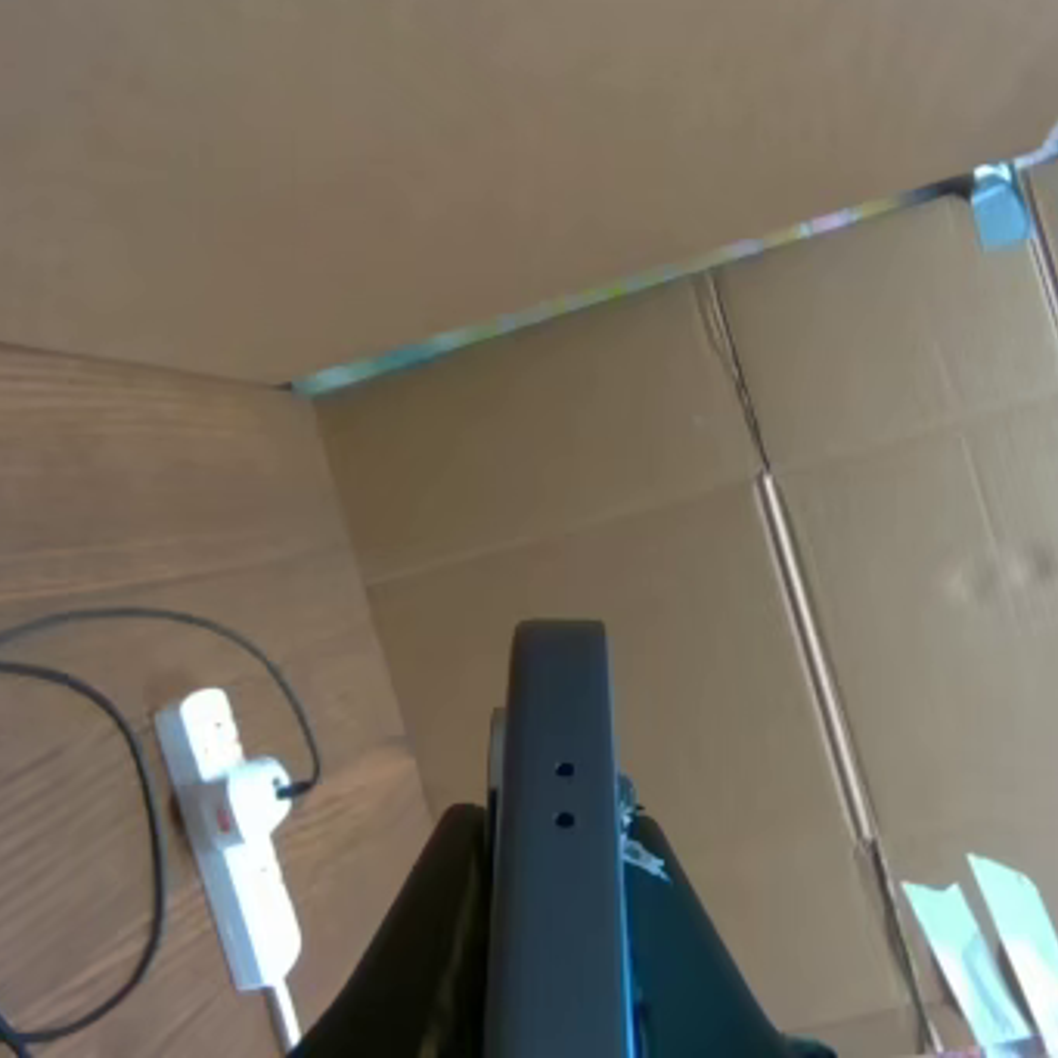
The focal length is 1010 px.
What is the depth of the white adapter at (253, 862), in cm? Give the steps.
Real size ≈ 21.0 cm
Endpoints: (203, 689), (287, 975)
Apparent size = √((287 − 203)² + (975 − 689)²) = 298 px
Distance = focal length × real size ÷ apparent size = 1010 × 21.0 ÷ 298 = 71.2 cm
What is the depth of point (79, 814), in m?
0.60
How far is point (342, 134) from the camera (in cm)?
50.0
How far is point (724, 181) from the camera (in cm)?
73.4
